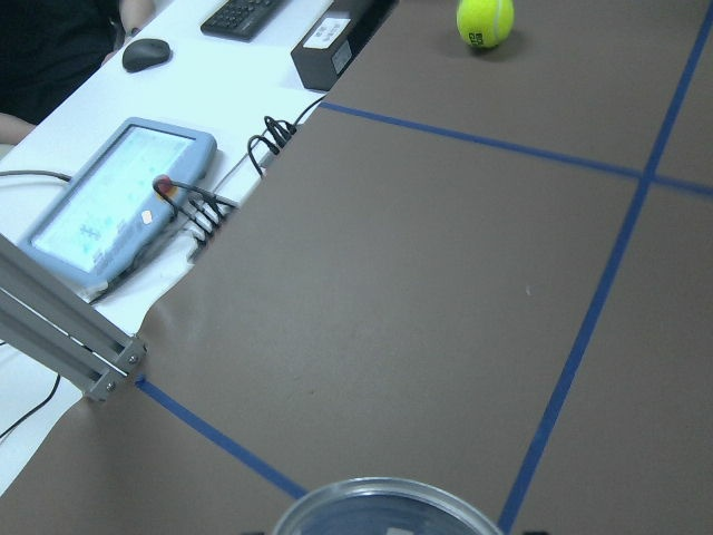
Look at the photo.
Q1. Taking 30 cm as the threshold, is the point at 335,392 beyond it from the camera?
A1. yes

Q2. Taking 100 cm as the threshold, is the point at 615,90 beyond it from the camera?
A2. no

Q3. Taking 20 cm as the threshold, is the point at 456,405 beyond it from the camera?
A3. yes

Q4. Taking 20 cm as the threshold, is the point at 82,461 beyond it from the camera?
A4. yes

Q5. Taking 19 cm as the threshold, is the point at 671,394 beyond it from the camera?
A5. yes

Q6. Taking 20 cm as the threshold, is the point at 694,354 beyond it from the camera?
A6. yes

